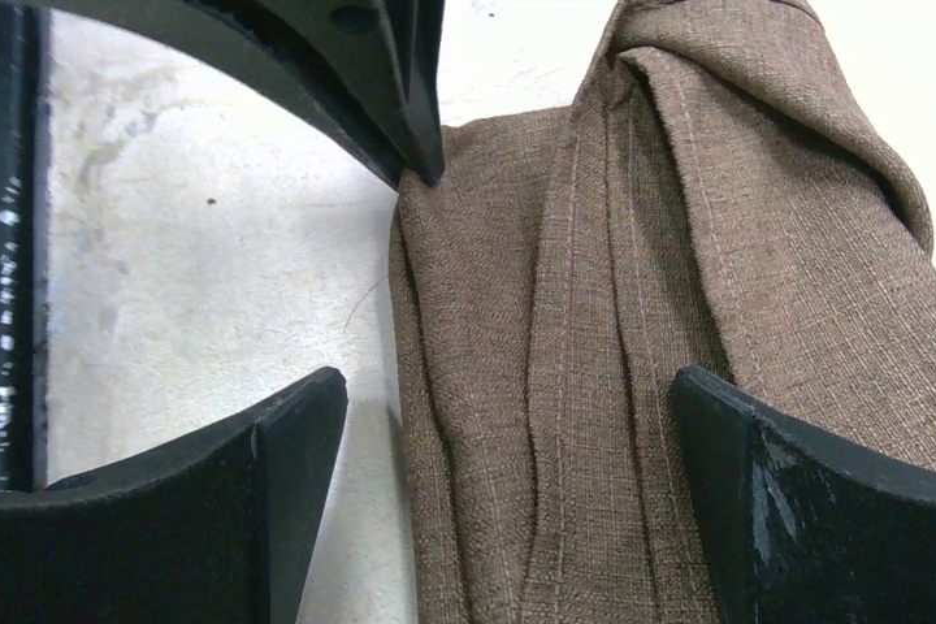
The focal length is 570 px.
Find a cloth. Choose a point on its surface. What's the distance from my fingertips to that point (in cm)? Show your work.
Where the fingertips would meet: at (507, 379), depth ≈ 15.0 cm
Cloth: at (676, 224), depth ≈ 16.5 cm
Forward = object depth - fingertip depth = 16.5 - 15.0 = 1.5 cm
Right of the fingertips ≈ 4.9 cm
Down from the fingertips ≈ -4.4 cm
Straight-line distance = √(forward² + right² + down²) = √(1.5² + 4.9² + (-4.4)²) = 6.8 cm
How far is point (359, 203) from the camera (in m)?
0.191
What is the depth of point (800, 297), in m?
0.151
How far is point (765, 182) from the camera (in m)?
0.163
